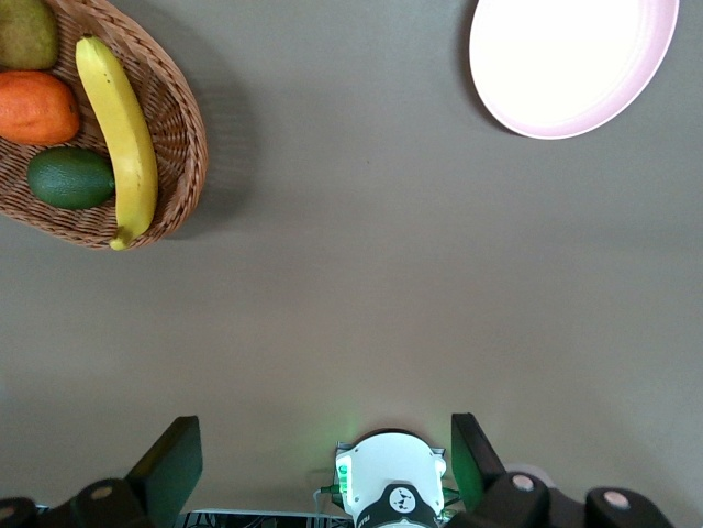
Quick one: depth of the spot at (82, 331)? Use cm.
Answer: 60.0 cm
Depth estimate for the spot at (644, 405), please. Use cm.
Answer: 67.7 cm
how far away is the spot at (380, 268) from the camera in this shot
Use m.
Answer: 0.556 m
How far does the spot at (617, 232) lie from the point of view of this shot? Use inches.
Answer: 21.0 in
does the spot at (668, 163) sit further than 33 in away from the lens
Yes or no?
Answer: no
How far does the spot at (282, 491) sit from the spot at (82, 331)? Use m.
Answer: 0.442 m
